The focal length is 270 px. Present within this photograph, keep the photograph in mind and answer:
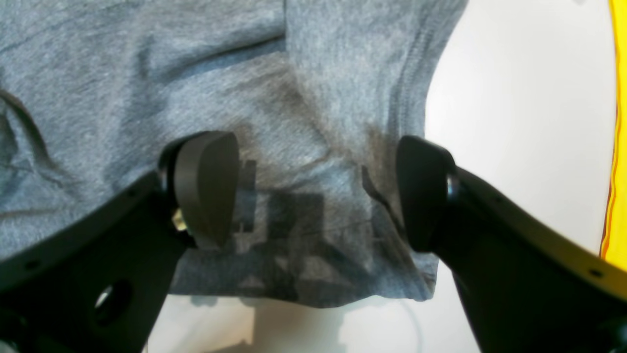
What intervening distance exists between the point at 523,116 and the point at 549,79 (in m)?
0.04

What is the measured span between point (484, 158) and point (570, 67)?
0.10m

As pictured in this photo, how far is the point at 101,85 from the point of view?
0.560 ft

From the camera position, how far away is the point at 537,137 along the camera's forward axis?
0.679 feet

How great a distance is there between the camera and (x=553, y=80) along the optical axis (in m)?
0.20

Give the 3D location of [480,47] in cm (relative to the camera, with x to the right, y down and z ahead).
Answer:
(12.2, -9.4, 19.5)

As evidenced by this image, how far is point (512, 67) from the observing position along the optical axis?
0.20 meters

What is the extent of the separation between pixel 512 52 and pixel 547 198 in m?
0.12

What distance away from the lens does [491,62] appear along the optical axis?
19.8cm

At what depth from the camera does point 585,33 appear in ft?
0.65

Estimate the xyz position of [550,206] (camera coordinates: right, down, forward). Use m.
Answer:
(0.192, 0.024, 0.215)

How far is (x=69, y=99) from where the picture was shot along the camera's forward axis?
171 millimetres

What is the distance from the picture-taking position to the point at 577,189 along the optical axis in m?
0.21

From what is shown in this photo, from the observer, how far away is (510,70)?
0.20 meters

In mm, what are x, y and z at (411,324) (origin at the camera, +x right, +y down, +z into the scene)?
(79, 120, 217)

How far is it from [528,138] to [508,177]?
0.111ft

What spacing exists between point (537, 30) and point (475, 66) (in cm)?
5.5

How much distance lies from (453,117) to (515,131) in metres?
0.05
